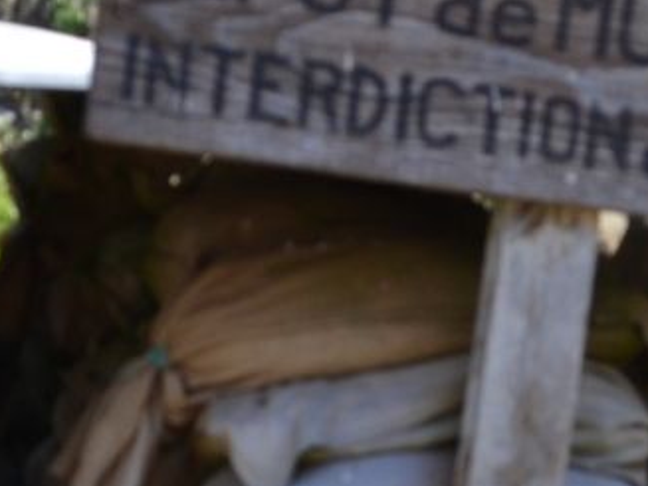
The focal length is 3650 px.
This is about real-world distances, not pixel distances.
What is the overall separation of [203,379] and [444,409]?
13.8 inches

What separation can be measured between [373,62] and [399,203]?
0.68 m

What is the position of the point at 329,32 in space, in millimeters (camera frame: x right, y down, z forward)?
(7, -272, 4743)

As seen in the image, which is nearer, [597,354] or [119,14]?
[119,14]

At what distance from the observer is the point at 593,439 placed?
5367 millimetres

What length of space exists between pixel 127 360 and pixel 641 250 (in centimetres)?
125

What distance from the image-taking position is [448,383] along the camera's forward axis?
5.21m

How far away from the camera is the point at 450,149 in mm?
4805

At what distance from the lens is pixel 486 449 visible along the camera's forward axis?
16.6 feet

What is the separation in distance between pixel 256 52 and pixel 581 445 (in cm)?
96

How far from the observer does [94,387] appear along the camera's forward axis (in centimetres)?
605

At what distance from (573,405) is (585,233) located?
0.81ft

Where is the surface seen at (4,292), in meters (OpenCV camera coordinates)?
(-0.59, 0.09, 6.74)

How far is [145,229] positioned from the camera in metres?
5.92

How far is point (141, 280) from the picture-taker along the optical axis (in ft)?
19.0

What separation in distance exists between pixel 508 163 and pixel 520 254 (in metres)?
0.18

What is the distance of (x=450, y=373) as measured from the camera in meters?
5.23

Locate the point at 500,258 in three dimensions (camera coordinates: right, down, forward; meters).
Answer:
(0.24, 0.02, 4.97)

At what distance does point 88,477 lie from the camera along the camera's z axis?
536 cm
